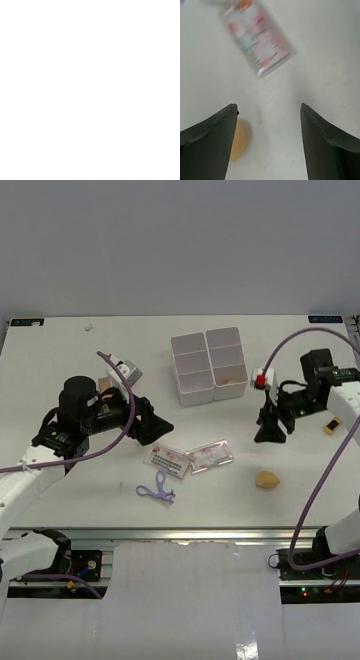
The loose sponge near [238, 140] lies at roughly two hundred fifty-six millimetres from the camera.
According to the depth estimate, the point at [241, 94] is two hundred eighty-five millimetres from the camera.
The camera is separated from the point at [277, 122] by two hundred seventy-five millimetres.
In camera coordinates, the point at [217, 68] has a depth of two hundred ninety-two millimetres.
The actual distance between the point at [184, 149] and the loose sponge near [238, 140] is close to one hundred ninety-five millimetres.
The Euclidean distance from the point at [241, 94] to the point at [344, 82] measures one hundred forty-nine millimetres.
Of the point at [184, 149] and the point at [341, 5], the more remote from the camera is the point at [341, 5].
